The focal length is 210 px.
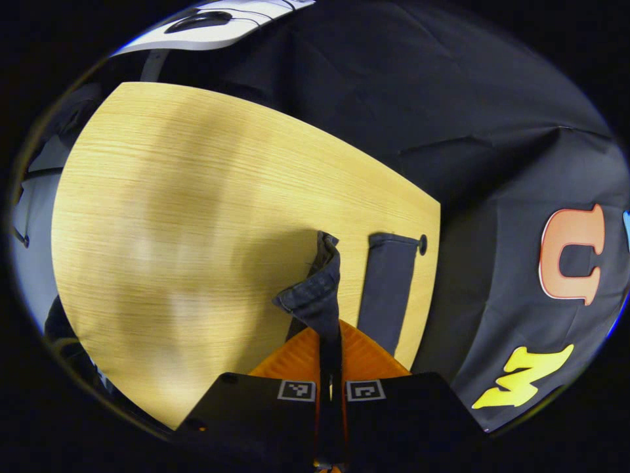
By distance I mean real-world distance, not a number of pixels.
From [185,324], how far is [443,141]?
76.6 centimetres

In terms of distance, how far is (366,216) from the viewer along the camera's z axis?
313 mm

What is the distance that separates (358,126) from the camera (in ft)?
1.971

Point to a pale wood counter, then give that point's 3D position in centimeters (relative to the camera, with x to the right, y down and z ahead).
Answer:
(176, 217), at (-11.8, -1.9, 15.0)

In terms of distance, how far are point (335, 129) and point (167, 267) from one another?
698 mm

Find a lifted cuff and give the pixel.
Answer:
[321, 289]

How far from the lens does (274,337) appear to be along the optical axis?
8.36 inches

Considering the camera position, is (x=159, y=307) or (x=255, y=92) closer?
(x=159, y=307)

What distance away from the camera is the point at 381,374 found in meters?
0.072

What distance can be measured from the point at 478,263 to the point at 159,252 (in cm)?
65.7

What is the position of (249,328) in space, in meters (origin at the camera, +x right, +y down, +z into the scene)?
(-0.071, 0.108, 0.194)

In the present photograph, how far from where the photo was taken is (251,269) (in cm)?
19.8

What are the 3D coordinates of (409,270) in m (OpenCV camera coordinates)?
(0.200, 0.082, 0.410)

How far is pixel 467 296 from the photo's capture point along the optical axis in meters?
0.453

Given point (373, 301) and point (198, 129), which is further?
point (373, 301)

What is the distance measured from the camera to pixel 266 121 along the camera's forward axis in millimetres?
197

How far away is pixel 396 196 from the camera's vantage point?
0.374 meters

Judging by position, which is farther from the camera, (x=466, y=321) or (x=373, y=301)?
(x=466, y=321)

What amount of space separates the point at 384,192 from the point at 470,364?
634 mm
